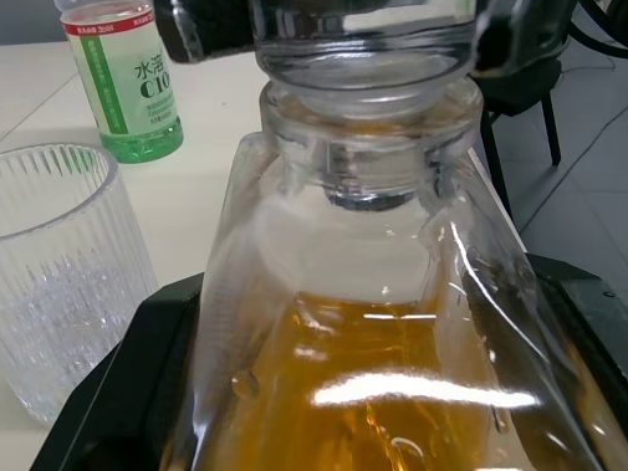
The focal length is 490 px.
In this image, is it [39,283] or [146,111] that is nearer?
[39,283]

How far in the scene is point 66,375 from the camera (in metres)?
0.176

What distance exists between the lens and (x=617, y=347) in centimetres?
6.3

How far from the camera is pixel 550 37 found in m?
0.063

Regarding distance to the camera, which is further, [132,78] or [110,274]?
[132,78]

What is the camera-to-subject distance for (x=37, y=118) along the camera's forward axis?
0.442 metres

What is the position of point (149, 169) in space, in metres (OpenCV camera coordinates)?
(-0.121, -0.049, 0.360)

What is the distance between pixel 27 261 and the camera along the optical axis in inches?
5.80

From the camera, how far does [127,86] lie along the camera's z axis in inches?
13.28

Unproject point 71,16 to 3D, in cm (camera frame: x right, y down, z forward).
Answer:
(-16.0, -14.4, 31.8)

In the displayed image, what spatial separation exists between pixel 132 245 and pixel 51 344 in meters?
0.043

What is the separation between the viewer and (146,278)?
19.2 centimetres

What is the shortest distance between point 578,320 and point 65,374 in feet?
0.559

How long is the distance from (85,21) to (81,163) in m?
0.178

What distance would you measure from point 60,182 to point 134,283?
53 millimetres

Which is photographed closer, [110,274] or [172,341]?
[172,341]

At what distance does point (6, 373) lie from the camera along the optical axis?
17.6 cm
